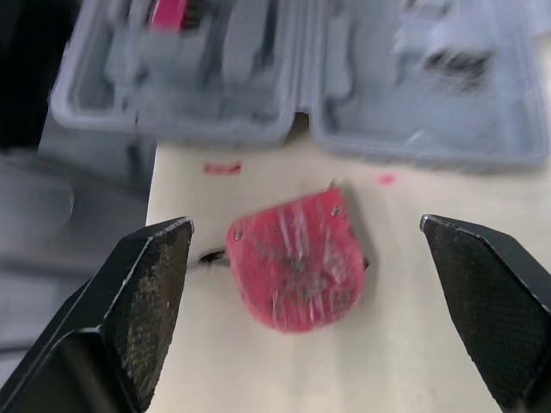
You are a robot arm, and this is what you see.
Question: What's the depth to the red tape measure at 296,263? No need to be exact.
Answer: Depth: 15 cm.

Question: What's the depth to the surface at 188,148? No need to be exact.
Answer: Depth: 17 cm.

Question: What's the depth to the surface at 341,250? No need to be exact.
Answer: Depth: 15 cm.

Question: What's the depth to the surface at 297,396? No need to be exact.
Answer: Depth: 15 cm.

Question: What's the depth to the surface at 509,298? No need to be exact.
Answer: Depth: 6 cm.

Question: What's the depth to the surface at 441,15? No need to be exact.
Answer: Depth: 20 cm.

